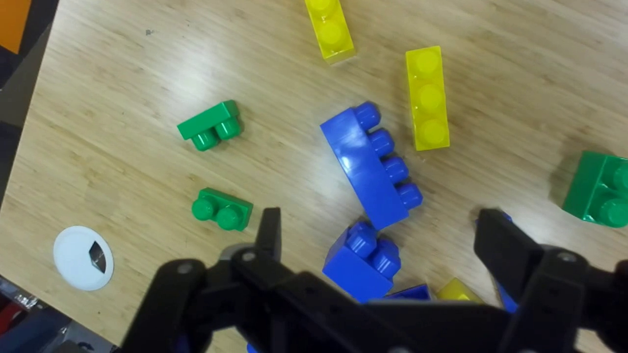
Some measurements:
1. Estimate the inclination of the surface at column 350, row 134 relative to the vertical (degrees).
89
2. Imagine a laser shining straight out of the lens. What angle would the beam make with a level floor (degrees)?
75
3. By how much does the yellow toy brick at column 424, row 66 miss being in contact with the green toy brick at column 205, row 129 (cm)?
18.0
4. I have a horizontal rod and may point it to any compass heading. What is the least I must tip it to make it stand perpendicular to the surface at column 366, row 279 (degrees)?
80
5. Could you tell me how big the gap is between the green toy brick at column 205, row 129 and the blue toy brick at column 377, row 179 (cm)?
9.2
